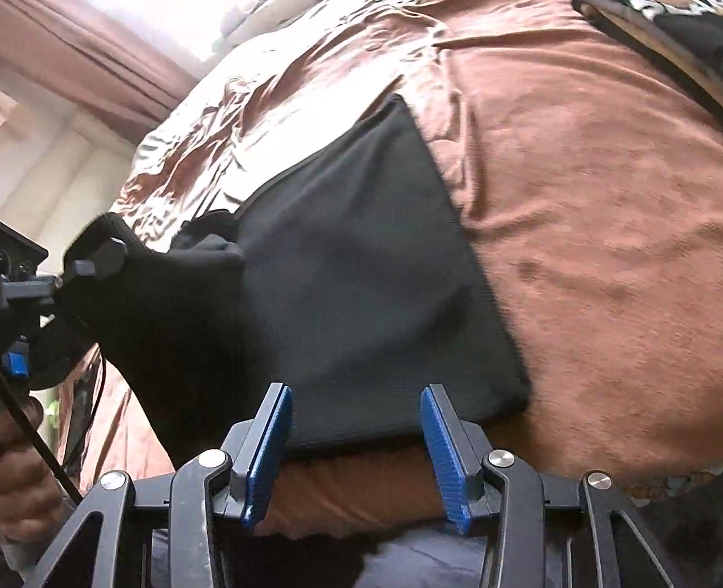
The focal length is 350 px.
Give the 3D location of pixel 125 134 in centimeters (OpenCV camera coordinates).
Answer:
(-126.2, -86.6, 147.2)

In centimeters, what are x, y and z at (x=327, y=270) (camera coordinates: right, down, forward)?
(-2.7, -1.9, 28.2)

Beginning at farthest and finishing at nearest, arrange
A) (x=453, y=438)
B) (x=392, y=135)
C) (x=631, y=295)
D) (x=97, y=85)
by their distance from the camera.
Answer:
1. (x=97, y=85)
2. (x=392, y=135)
3. (x=631, y=295)
4. (x=453, y=438)

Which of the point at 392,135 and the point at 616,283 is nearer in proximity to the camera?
the point at 616,283

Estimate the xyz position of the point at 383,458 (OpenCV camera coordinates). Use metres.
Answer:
(0.013, 0.095, 0.191)

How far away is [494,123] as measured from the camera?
0.252 m

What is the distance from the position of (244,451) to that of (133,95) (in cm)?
193.1

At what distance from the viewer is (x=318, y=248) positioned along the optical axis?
0.298 m

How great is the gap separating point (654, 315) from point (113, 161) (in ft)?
6.758

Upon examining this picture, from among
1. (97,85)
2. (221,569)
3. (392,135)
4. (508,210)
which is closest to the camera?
(221,569)

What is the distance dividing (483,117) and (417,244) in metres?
0.132

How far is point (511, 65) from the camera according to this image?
0.271 m

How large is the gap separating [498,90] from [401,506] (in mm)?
333

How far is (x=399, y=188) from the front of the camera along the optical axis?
0.910ft

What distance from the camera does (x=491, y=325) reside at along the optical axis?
19.2cm

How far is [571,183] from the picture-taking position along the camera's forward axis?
189 mm

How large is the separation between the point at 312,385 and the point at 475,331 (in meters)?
0.113

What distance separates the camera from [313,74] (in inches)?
21.04

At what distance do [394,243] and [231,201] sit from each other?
352 millimetres

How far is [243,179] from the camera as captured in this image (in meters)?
0.508

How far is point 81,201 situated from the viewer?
1220 millimetres

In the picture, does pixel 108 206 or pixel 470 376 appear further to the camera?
pixel 108 206

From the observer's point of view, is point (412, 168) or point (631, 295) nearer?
point (631, 295)
